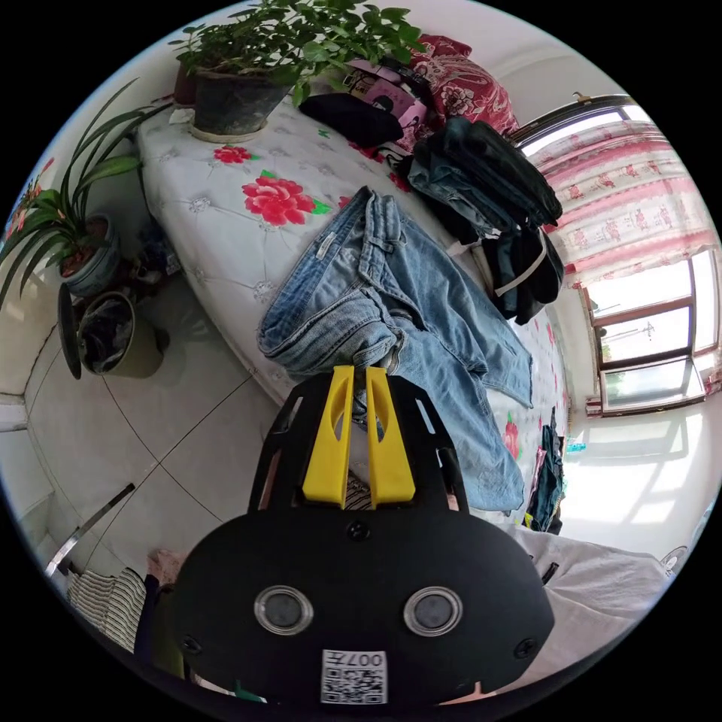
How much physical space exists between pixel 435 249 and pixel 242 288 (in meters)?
0.593

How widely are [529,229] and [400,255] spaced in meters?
0.635

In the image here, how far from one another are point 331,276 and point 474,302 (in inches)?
23.97

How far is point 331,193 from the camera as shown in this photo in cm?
45.7

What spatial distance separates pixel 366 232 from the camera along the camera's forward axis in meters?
0.465

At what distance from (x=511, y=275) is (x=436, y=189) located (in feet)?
1.601

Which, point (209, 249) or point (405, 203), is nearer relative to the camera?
point (209, 249)

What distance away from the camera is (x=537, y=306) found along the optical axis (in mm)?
770

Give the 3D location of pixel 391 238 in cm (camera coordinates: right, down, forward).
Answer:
(6.9, -34.9, 49.5)

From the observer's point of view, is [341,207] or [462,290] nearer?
[341,207]

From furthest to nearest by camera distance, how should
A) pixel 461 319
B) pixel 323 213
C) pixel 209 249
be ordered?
1. pixel 461 319
2. pixel 323 213
3. pixel 209 249

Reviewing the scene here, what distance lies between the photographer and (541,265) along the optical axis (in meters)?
0.650

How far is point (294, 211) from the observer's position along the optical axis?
0.395 meters

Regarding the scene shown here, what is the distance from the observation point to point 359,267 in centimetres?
44.9

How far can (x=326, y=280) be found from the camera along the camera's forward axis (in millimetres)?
417

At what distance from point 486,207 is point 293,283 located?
0.763 m

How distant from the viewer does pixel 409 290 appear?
52.4 centimetres

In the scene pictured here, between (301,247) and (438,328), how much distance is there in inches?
16.71

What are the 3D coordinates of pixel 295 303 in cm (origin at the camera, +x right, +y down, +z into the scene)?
(-13.4, -12.4, 37.3)

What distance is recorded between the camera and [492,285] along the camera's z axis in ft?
2.784

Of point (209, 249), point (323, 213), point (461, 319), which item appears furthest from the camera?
point (461, 319)

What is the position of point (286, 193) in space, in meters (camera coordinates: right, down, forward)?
(-0.195, -0.429, 0.385)

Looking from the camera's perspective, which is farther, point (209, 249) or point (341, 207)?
point (341, 207)
